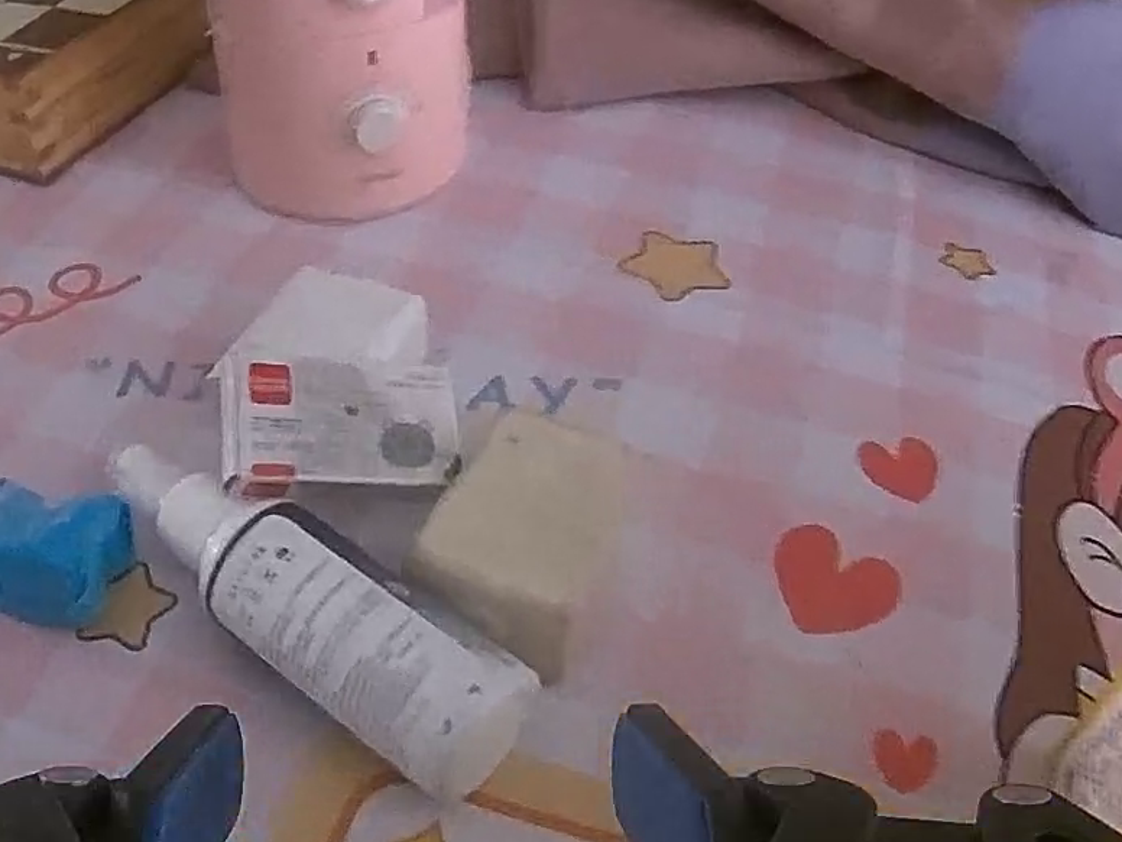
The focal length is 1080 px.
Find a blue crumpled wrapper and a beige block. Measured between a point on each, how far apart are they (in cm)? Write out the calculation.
Blue crumpled wrapper: pixel (35, 554), depth: about 24.4 cm
Beige block: pixel (524, 530), depth: about 24.0 cm
Gap across the image: about 11.4 cm
Depth gap = 24.4 - 24.0 = 0.4 cm
Distance = sqrt(gap across the image^2 + depth gap^2) = sqrt(11.4^2 + 0.4^2) = 11.4 cm
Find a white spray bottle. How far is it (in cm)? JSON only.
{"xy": [336, 624], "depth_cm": 22.1}
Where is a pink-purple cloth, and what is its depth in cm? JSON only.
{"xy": [965, 88], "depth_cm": 35.0}
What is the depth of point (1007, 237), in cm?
35.4
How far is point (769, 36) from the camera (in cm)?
39.0
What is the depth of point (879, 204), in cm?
36.6
